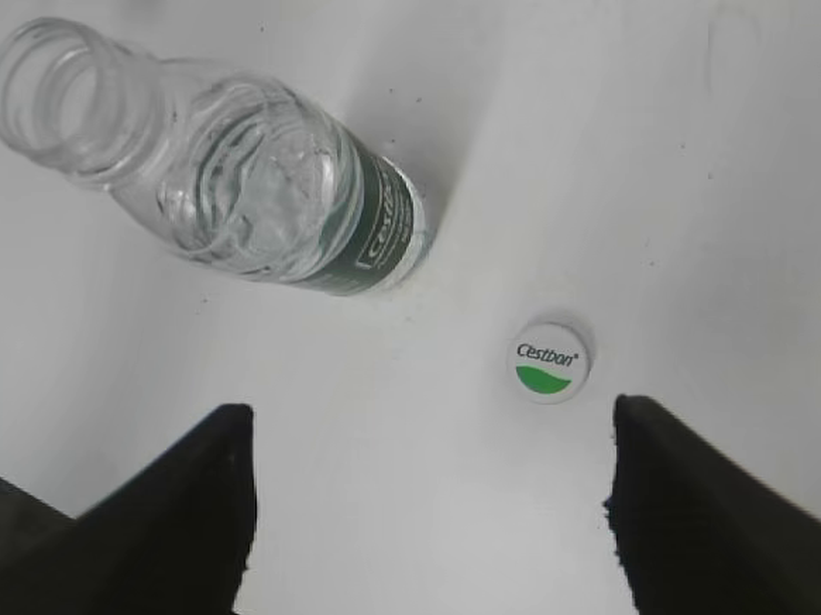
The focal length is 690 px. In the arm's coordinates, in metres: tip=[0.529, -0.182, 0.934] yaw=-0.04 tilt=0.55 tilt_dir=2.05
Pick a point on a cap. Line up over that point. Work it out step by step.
Cap: at (550, 364)
Going straight down, the gripper lands at: (541, 392)
Offset right in the image ≈ 0.004 m
Offset up in the image ≈ 0.011 m
Image right, in the arm's axes = (cos(yaw), sin(yaw)) = (cos(-0.04), sin(-0.04)) = (0.999, -0.040)
Image up, in the arm's axes = (-sin(yaw), cos(yaw)) = (0.040, 0.999)
Move = offset right × image right + offset up × image up = 0.004 × (0.999, -0.040) + 0.011 × (0.040, 0.999) = (0.004, 0.011) m
Target = tip + move = (0.529, -0.182) + (0.004, 0.011) = (0.533, -0.171) m
Distance to move = √(0.004² + 0.011²) = 0.012 m
Lined up to begin with (within 0.02 m)? 0.012 < 0.02, so yes
